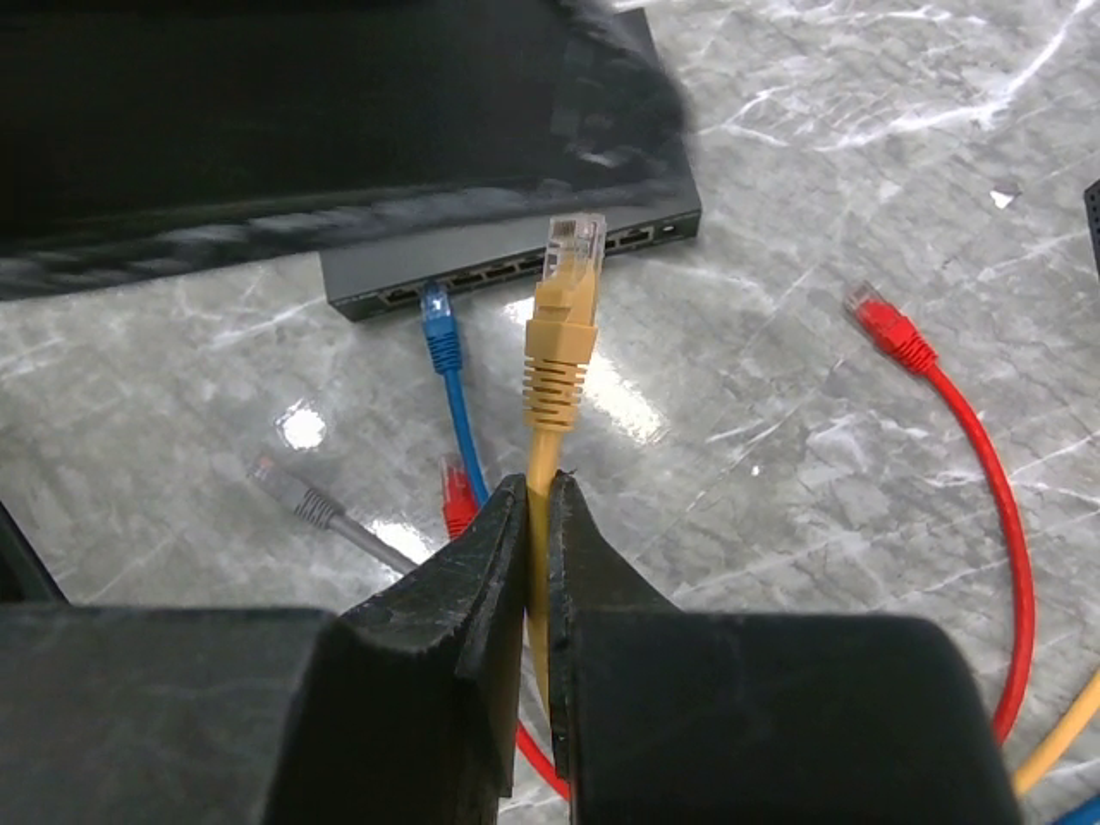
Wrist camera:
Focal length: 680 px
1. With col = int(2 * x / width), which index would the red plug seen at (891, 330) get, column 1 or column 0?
Column 1.
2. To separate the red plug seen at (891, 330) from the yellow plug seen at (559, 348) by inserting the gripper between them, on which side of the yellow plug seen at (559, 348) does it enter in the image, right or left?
Right.
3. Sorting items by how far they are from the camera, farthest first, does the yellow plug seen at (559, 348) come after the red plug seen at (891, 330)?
Yes.
